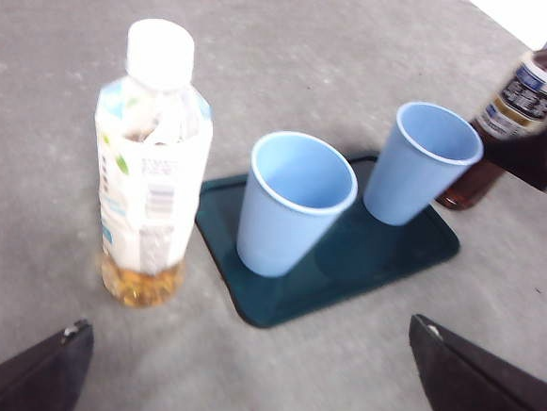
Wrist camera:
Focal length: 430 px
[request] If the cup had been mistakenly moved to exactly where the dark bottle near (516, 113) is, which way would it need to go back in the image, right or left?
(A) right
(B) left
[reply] (B) left
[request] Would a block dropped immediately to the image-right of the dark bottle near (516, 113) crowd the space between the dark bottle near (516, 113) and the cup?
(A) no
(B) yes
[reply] (A) no
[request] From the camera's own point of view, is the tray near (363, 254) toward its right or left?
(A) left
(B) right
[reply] (B) right
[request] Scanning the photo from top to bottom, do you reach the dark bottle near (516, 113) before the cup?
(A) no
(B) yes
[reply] (B) yes
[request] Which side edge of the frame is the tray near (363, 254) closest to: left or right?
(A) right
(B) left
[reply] (A) right
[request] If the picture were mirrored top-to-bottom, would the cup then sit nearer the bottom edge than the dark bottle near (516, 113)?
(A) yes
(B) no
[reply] (B) no
